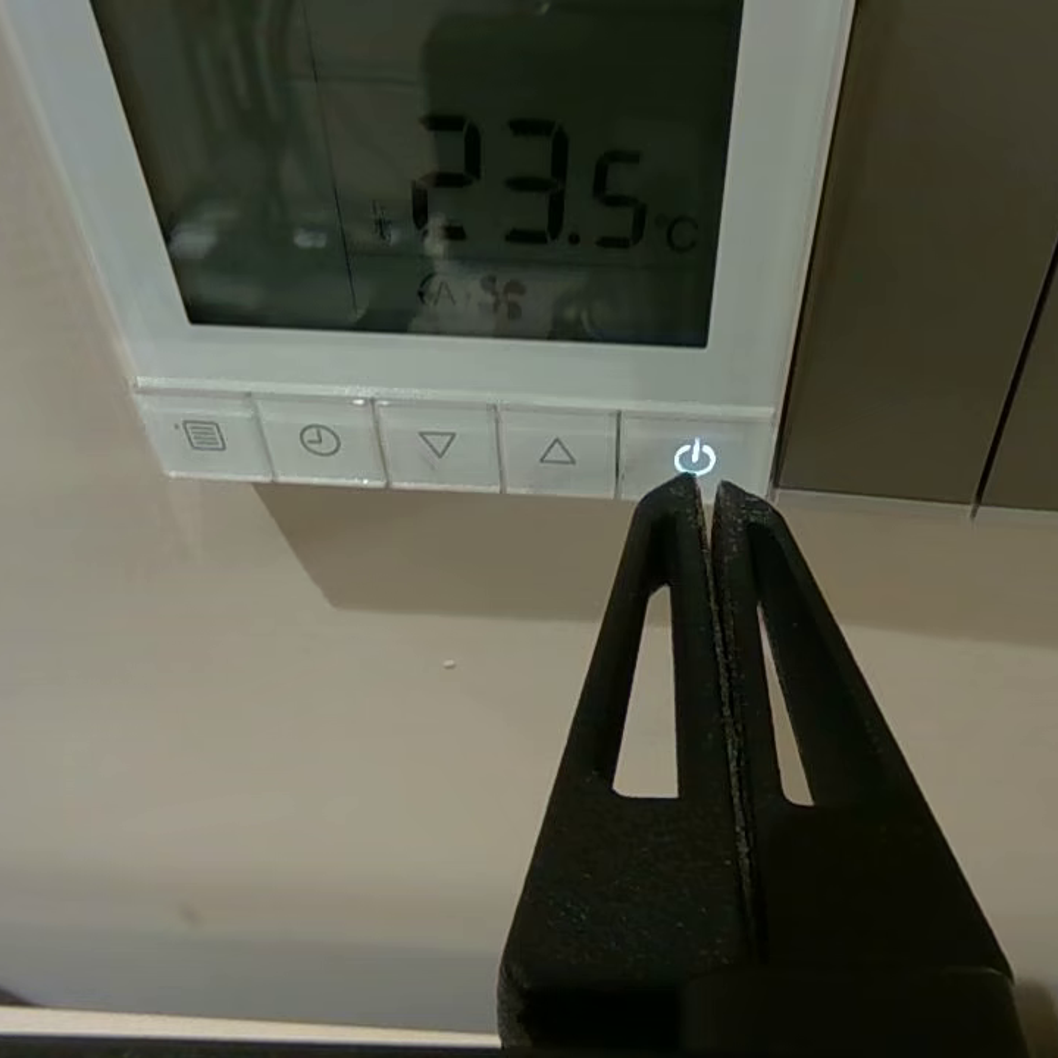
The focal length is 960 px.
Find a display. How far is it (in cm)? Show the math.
Pixel: (434, 163)
Edge pixels: (144, 173), (723, 173)
Size in the image = 723 - 144 = 579 px
Real size: about 6.5 cm
Distance from the camera = focal length * real size / size in the image = 960 * 6.5 / 579 = 10.8 cm
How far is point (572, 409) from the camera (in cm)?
12.5
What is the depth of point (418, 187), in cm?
10.7
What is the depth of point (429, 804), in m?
0.226
